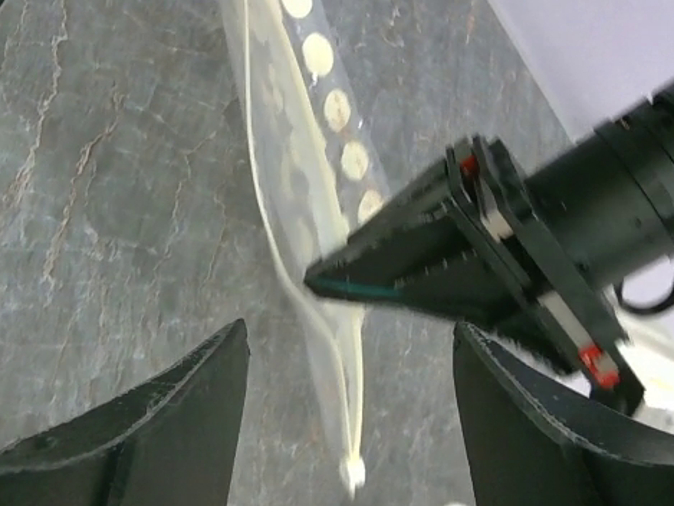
Determine whether the spot at pixel x=124, y=250 is positioned at a distance of less than 0.2 meters from the camera.
a: Yes b: No
Answer:
b
how far away is the spot at pixel x=79, y=177 from the camera in this shot
a: 0.20 meters b: 0.08 meters c: 0.30 meters d: 0.13 meters
Answer:
c
Find the distance between the spot at pixel x=213, y=439 and the camera.
a: 0.23 meters b: 0.11 meters
Answer:
b
Give me the range from the camera to the spot at pixel x=161, y=361.
a: 0.06 meters b: 0.19 meters c: 0.33 meters d: 0.11 meters
Answer:
c
Estimate the real-world distance between the spot at pixel x=213, y=439 and the spot at pixel x=124, y=250.
a: 0.23 meters b: 0.11 meters c: 0.47 meters d: 0.97 meters
Answer:
a
How far away does the spot at pixel x=657, y=459 sit from the point where this was shot?
a: 0.04 meters b: 0.09 meters c: 0.03 meters d: 0.06 meters
Answer:
d
Where along the depth axis is the spot at pixel x=178, y=433, counting from the camera?
a: 0.05 meters b: 0.09 meters
Answer:
b
Let me know whether the spot at pixel x=193, y=466 is farther from the camera than 0.052 meters.
a: Yes b: No
Answer:
a
